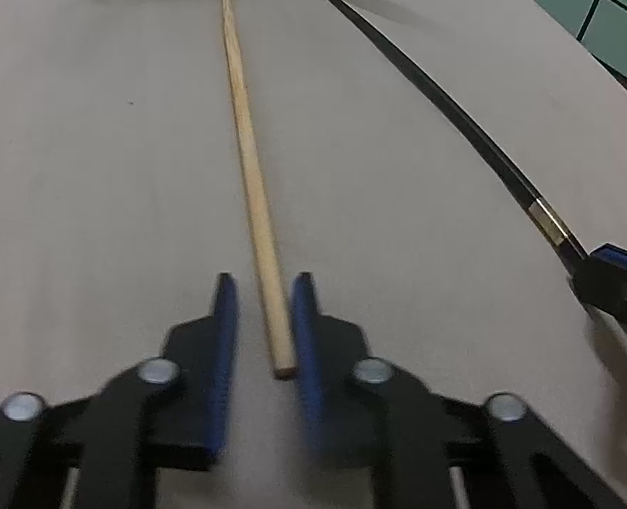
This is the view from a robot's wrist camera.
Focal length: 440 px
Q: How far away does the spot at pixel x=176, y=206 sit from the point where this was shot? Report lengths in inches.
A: Approximately 5.7 inches.
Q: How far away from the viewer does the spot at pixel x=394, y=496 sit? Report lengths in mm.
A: Approximately 58 millimeters.
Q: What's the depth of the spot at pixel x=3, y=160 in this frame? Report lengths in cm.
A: Approximately 14.2 centimeters.
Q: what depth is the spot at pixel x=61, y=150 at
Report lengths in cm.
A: Approximately 14.9 centimeters.
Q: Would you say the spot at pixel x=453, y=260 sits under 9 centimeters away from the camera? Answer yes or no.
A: No.
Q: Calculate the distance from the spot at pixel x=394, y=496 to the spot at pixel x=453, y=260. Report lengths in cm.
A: Approximately 10.2 centimeters.
